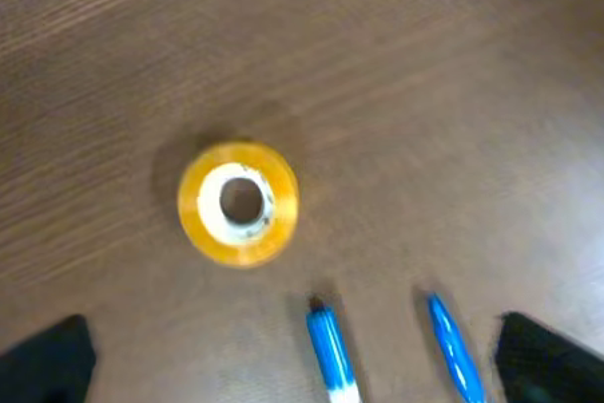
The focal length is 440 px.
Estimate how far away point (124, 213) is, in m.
0.221
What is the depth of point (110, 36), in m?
0.209
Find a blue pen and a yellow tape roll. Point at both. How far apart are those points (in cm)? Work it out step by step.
Blue pen: pixel (461, 366), depth: about 21.1 cm
Yellow tape roll: pixel (241, 245), depth: about 19.7 cm
Difference in the image plane: about 12.2 cm
Depth difference = 21.1 - 19.7 = 1.4 cm
Distance = sqrt(difference in the image plane^2 + depth difference^2) = sqrt(12.2^2 + 1.4^2) = 12.3 cm
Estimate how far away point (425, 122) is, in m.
0.206
